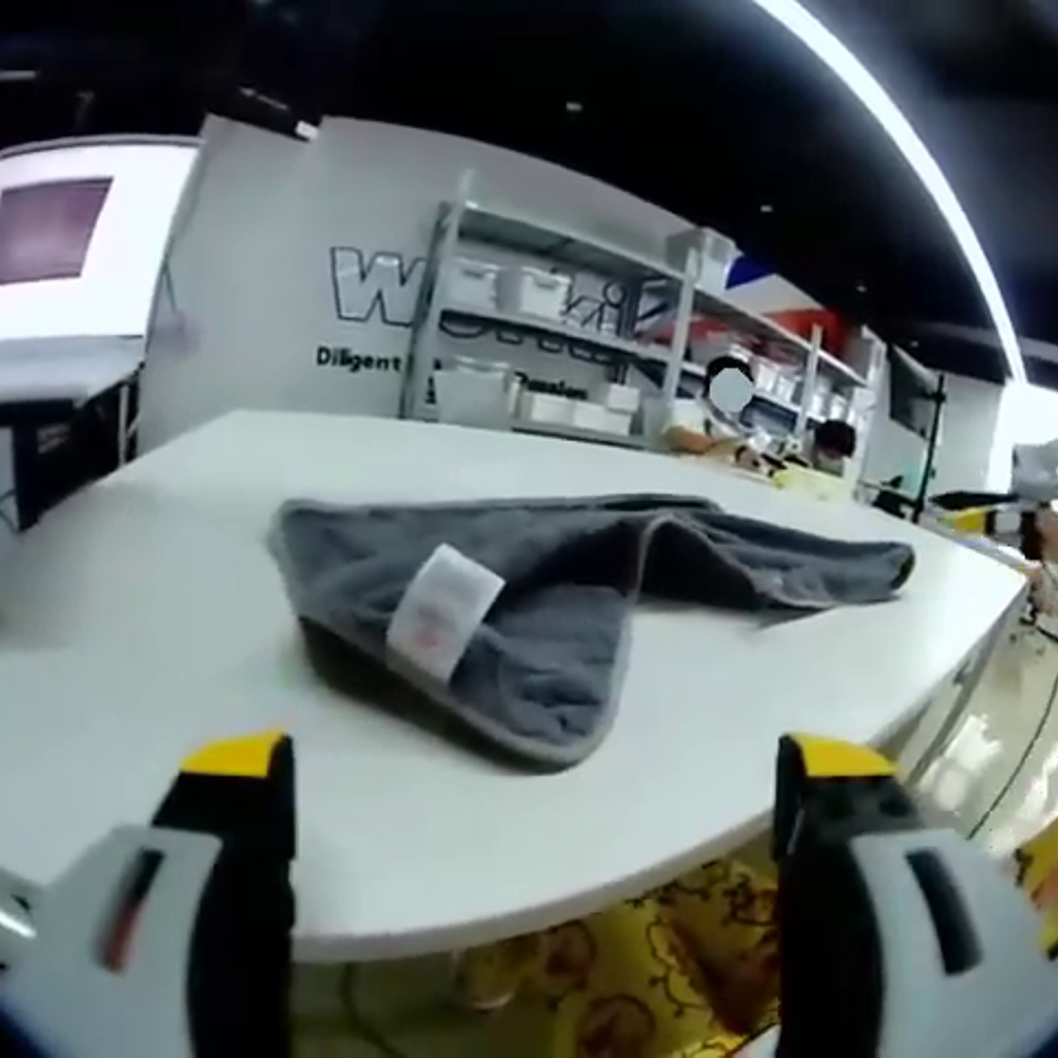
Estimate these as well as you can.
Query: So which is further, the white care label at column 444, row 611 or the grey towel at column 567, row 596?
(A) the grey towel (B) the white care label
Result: (A) the grey towel
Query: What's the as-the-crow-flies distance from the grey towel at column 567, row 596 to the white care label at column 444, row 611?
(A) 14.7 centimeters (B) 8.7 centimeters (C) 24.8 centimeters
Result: (A) 14.7 centimeters
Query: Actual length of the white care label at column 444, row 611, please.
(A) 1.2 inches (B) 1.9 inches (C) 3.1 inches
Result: (B) 1.9 inches
